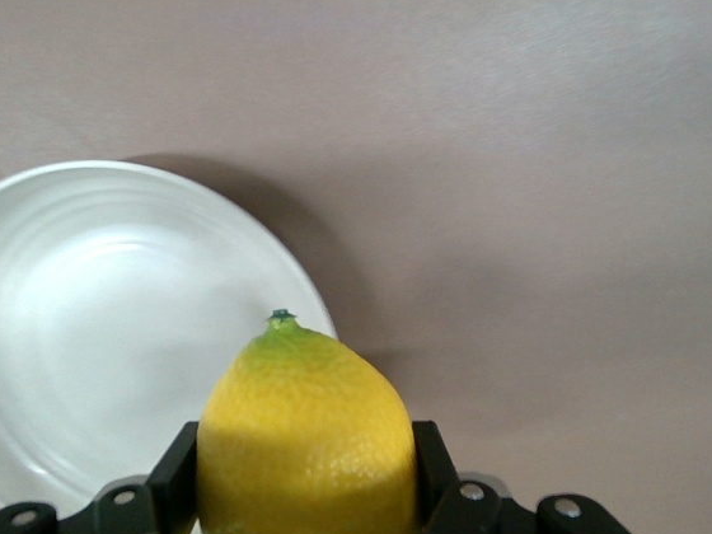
Could you check which is nearer to the camera, the point at (169,340) or the point at (289,9)?
The point at (289,9)
Let me know the depth of the point at (574,233).
21.4 centimeters
Relative to the camera, is the point at (488,54) farther off than the point at (157,438)? Yes or no?
No
From where this photo was taken, how far away is the point at (257,268)?
21.4 centimeters
Does the point at (162,337) fall at a range of less than 10 centimeters from the camera? Yes or no?
No
What is the direct line distance between the point at (289,9) and the point at (169,340)?
15.6 centimeters
